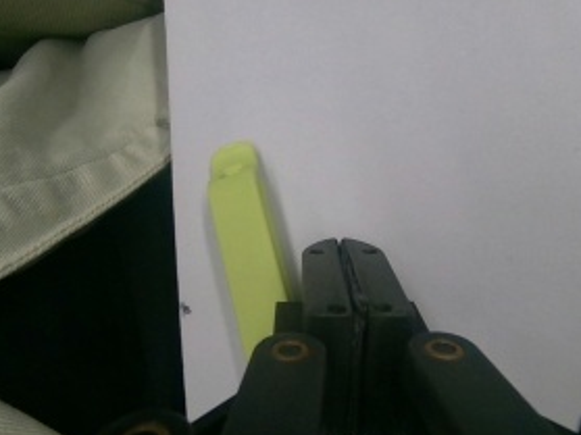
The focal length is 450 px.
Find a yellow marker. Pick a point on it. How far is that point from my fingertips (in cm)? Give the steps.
Where the fingertips would meet: pixel (335, 273), depth ≈ 11.2 cm
Yellow marker: pixel (236, 192), depth ≈ 11.9 cm
Forward = object depth - fingertip depth = 11.9 - 11.2 = 0.7 cm
Right of the fingertips ≈ -2.5 cm
Down from the fingertips ≈ -2.1 cm
Distance = √(forward² + right² + down²) = √(0.7² + (-2.5)² + (-2.1)²) = 3.3 cm
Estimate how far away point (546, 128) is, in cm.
11.6
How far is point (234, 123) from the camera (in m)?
0.13
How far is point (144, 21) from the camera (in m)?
0.26
